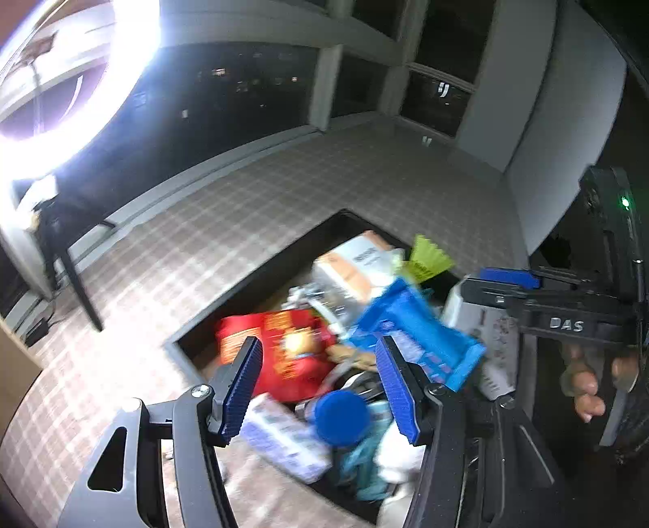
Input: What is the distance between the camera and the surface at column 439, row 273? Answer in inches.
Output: Its depth is about 11.9 inches.
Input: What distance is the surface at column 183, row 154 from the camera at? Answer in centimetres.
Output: The surface at column 183, row 154 sits about 44.3 centimetres away.
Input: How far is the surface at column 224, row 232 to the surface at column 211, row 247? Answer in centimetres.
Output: 3.7 centimetres
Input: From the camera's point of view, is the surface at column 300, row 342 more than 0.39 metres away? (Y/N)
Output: N
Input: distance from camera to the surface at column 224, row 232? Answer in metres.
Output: Estimated at 0.363 metres.
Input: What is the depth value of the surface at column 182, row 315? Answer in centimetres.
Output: 26.6 centimetres from the camera.
